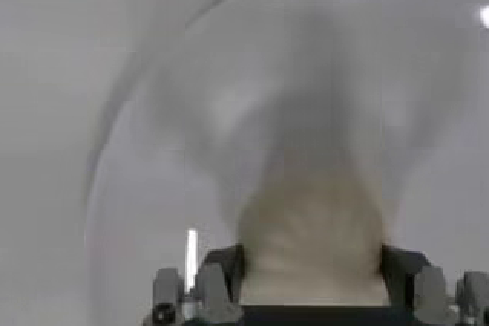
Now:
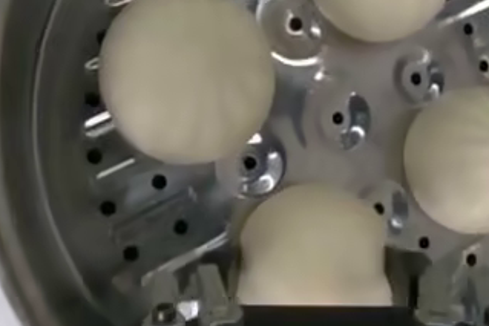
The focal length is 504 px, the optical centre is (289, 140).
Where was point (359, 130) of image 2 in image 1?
out of view
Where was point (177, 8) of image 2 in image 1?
out of view
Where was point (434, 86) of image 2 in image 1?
out of view
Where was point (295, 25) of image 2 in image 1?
out of view
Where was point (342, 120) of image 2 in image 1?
out of view
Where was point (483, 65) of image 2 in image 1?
out of view
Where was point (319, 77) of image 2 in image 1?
out of view
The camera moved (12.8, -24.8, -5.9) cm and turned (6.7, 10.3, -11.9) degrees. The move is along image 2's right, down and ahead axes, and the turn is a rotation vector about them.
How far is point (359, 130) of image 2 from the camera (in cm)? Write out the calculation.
In image 1: out of view, so can't triangulate
Depth ≈ 25.6 cm
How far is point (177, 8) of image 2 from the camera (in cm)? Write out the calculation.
In image 1: out of view, so can't triangulate
Depth ≈ 20.3 cm
